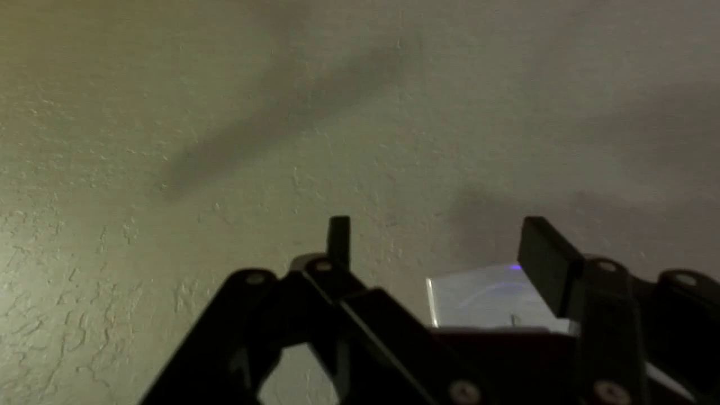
sensor-to-point (161, 365) distance:
26 centimeters
spatial distance the plate at pixel (478, 298) to point (161, 365):
20 centimeters
camera depth of the plate at pixel (478, 298):
22 centimeters
